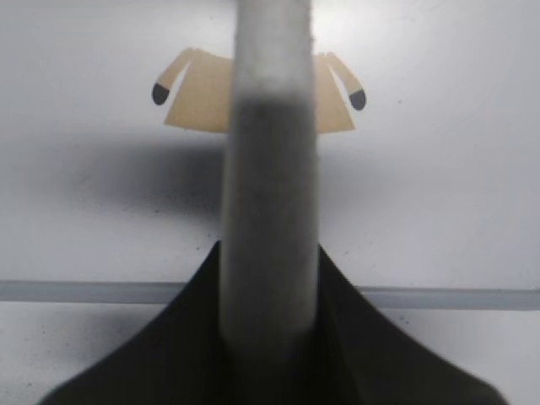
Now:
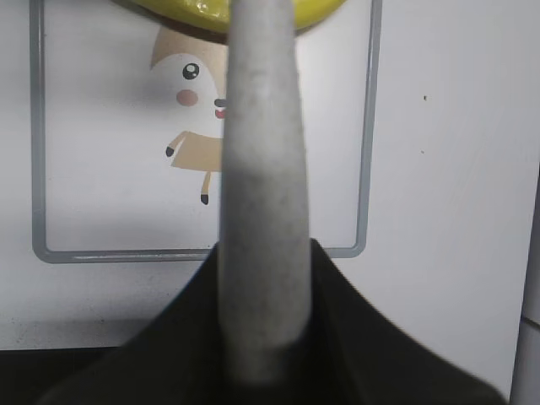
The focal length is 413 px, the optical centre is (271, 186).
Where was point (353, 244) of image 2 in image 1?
out of view
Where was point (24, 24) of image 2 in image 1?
out of view
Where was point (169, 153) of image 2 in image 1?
[159, 99]
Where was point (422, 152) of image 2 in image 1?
out of view
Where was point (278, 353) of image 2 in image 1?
moved
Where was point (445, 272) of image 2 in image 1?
out of view
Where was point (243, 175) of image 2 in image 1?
moved
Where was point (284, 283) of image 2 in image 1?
moved
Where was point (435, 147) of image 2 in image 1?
out of view
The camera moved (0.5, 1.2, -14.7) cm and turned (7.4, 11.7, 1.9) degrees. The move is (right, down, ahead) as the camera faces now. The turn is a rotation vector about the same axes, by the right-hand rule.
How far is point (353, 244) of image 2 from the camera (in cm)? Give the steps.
In image 1: out of view, so can't triangulate
Estimated depth ≈ 29.9 cm
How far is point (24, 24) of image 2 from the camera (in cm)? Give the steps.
In image 1: out of view, so can't triangulate
Estimated depth ≈ 25.2 cm
